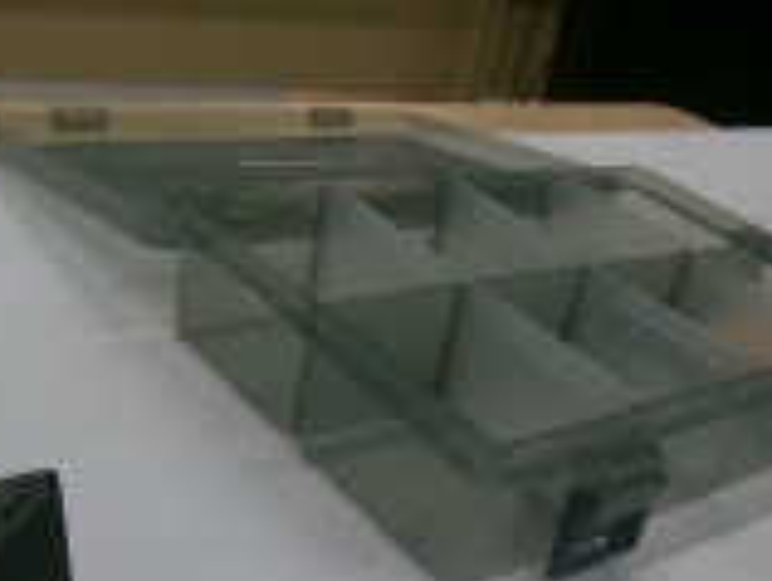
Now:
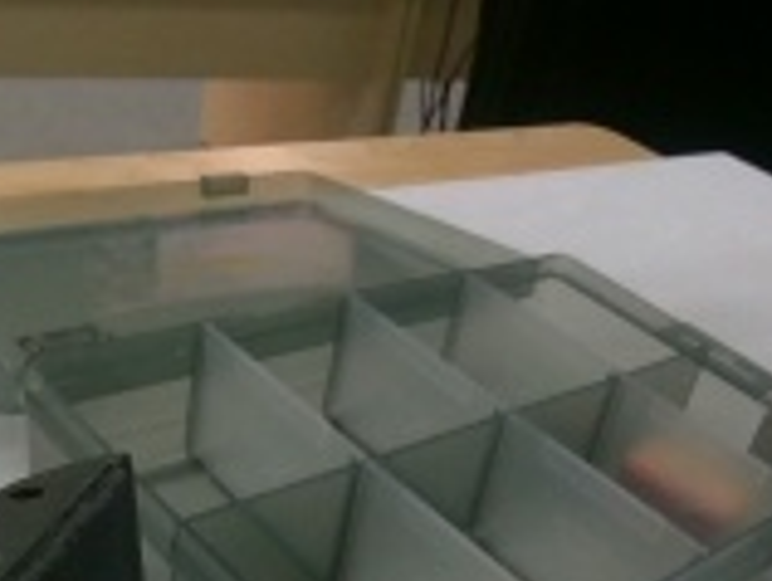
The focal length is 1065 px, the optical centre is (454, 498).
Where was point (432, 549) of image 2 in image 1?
[526, 351]
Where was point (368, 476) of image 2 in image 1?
[471, 294]
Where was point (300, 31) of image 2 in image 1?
[383, 46]
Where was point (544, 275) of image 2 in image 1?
[624, 186]
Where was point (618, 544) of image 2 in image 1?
[688, 373]
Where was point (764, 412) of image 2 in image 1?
out of view
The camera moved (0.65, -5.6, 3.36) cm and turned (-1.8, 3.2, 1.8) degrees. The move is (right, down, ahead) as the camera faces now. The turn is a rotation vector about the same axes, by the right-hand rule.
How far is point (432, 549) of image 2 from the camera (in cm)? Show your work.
Match in image 1: (526, 351)
Lens distortion: small
Corrected for the turn = (526, 351) rotated by (1.8, -3.2, -1.8) degrees = (461, 316)
Parallax in y = 316 - 549 = -233 px
Pixels from centre = 316 - 498 = -182 px
Depth = (focal length * move down - pixels from centre * move ahead) / parallax = (1065 * (-5.6) - (-182) * 3.36) / (-233) = (-5964 - (-611.52)) / (-233) = -5352.48 / (-233) = 23.0 cm
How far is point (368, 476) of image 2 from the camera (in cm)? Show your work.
Match in image 1: (471, 294)
Lens distortion: small
Corrected for the turn = (471, 294) rotated by (1.8, -3.2, -1.8) degrees = (404, 259)
Parallax in y = 259 - 476 = -217 px
Pixels from centre = 259 - 498 = -239 px
Depth = (focal length * move down - pixels from centre * move ahead) / parallax = (1065 * (-5.6) - (-239) * 3.36) / (-217) = (-5964 - (-803.04)) / (-217) = -5160.96 / (-217) = 23.8 cm
